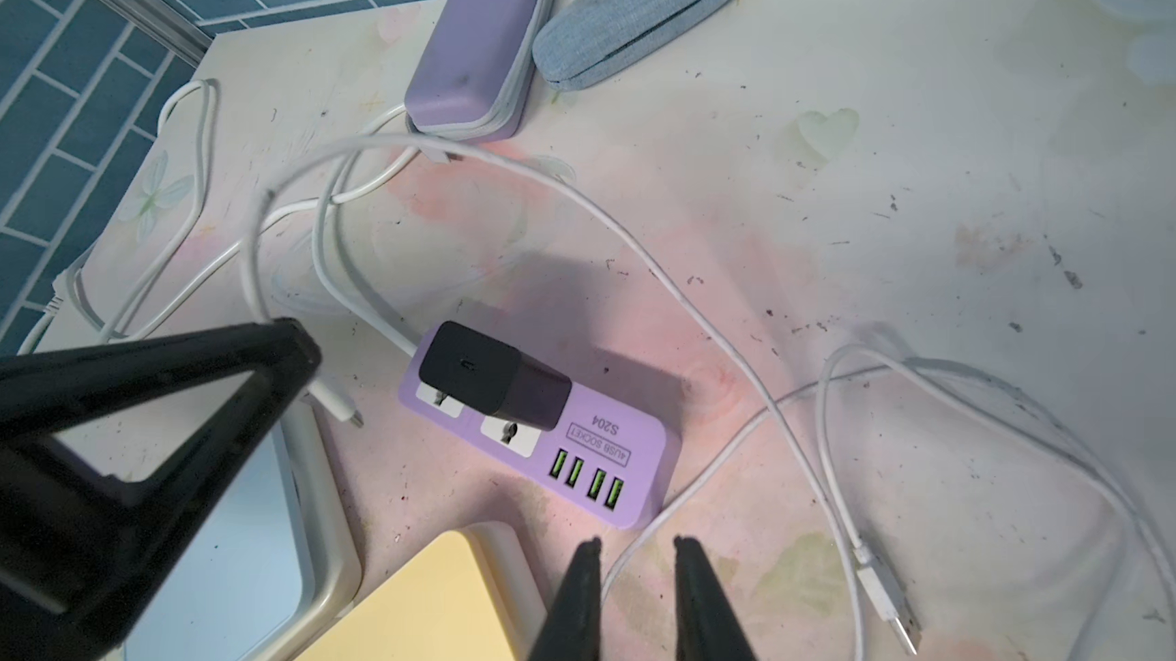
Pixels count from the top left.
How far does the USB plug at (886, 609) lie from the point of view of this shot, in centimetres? about 18.5 cm
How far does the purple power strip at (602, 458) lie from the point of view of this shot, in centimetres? about 21.9 cm
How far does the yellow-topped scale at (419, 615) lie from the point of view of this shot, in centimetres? about 21.5 cm
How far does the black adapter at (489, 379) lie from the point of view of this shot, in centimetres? about 19.4 cm
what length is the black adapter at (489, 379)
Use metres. about 0.068 m
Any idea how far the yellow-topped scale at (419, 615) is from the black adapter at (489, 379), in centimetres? about 11.6 cm
